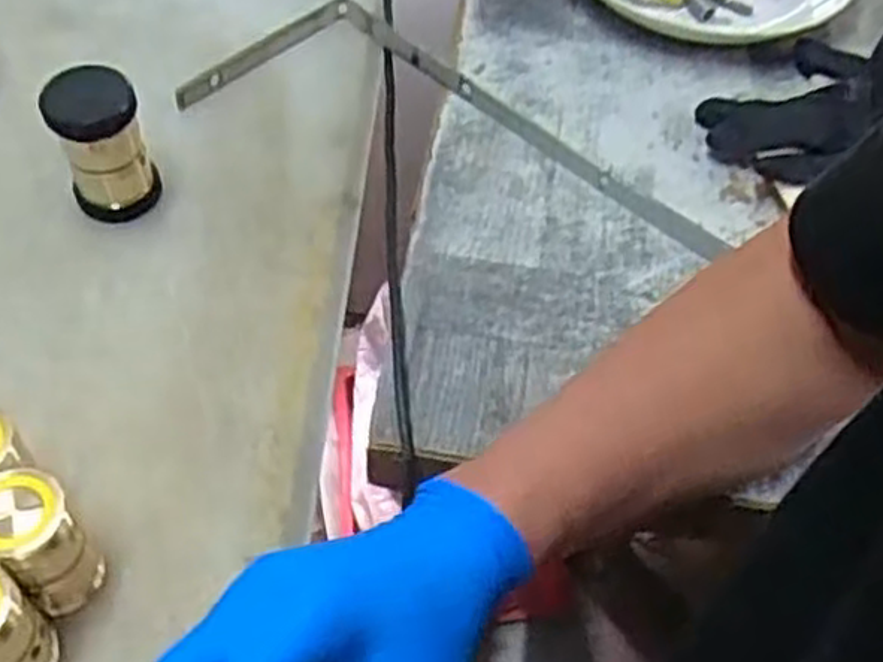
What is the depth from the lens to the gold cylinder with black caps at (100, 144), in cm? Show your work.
Edges: (75, 66), (127, 222)
Actual size across the view: about 8.4 cm
Apparent size = sqrt((127 - 75)^2 + (222 - 66)^2) = 164 px
Focal length: about 1010 px
Distance from the camera = focal length * actual size / apparent size = 1010 * 8.4 / 164 = 51.7 cm
